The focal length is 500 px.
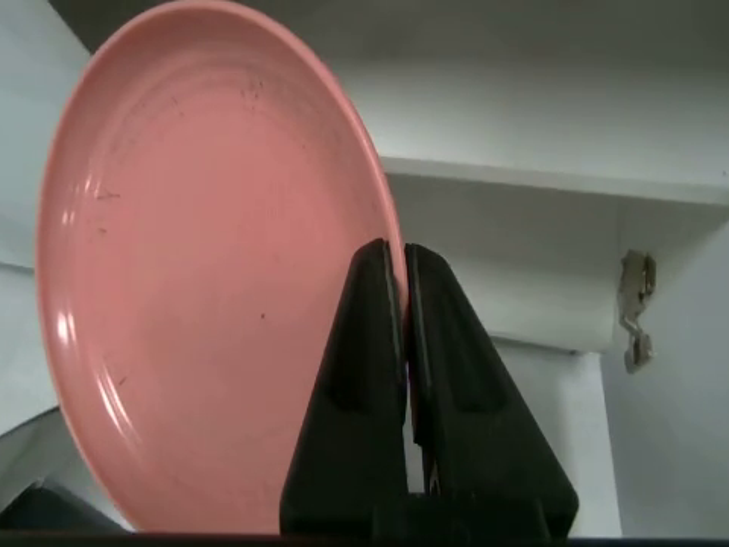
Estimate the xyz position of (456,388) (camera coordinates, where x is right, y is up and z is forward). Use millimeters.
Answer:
(16, -20, 86)

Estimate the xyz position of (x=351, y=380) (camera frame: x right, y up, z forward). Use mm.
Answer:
(-2, -19, 86)

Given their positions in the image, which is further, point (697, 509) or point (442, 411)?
point (697, 509)

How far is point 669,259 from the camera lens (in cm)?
32.2

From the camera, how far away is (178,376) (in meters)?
0.184

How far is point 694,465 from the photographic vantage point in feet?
0.876

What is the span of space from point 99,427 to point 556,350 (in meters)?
0.477

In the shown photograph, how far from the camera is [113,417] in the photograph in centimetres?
19.7

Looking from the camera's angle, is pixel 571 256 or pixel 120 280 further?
pixel 571 256

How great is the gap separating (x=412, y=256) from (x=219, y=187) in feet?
0.266

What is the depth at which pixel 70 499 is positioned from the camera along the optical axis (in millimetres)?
512

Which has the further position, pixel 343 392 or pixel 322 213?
pixel 322 213

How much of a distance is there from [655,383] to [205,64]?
336mm

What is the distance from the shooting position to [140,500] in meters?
0.182

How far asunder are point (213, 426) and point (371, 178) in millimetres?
111

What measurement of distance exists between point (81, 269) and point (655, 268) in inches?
13.79

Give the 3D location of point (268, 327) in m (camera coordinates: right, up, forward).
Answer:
(-0.031, -0.017, 0.159)

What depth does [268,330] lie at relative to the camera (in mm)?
159

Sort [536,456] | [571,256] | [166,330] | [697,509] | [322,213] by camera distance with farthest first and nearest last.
[571,256] > [697,509] > [166,330] > [322,213] > [536,456]

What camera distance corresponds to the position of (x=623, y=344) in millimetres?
412

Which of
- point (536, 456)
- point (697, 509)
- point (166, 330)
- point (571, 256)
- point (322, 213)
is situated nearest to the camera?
point (536, 456)

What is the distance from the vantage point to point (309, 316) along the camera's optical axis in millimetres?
149

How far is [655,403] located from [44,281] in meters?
0.361
